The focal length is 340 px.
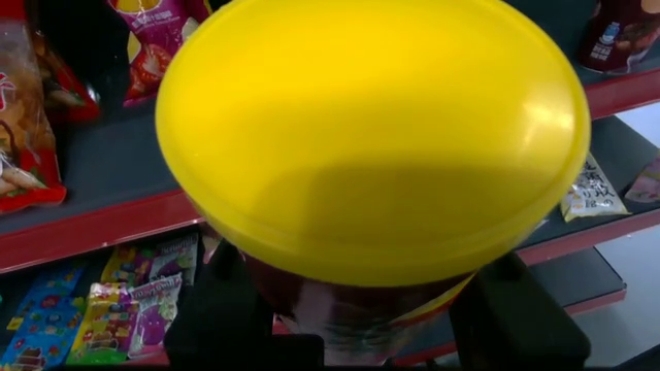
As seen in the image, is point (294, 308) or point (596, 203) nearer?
point (294, 308)

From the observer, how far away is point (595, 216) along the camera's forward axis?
0.724 metres

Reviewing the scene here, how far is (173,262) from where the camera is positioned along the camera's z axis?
752mm

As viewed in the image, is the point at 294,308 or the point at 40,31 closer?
the point at 294,308

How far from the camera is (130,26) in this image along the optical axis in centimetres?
40.1

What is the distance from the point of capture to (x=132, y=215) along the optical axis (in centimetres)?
33.5

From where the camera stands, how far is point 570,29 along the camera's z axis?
1.391ft

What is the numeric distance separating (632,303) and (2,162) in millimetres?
1550

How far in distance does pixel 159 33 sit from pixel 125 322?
0.582 metres

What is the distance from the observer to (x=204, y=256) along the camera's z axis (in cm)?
75.2

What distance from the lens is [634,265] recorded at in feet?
3.769

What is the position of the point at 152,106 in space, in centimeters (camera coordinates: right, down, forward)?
(-23.4, -11.0, 44.0)

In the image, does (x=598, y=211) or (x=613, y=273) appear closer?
(x=598, y=211)

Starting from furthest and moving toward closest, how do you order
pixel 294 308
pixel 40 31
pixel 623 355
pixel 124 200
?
1. pixel 623 355
2. pixel 40 31
3. pixel 124 200
4. pixel 294 308

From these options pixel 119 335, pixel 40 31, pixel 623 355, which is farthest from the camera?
pixel 623 355

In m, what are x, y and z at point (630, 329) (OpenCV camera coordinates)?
(0.931, 0.432, 1.038)

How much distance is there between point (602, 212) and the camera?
0.721 m

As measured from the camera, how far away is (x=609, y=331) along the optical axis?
1037 millimetres

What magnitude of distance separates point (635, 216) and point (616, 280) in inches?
17.47

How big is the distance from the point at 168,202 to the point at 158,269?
19.23 inches

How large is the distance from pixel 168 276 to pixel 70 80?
0.421m

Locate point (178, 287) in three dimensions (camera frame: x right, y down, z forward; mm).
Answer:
(-311, 199, 689)

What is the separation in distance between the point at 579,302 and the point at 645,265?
14.19 inches
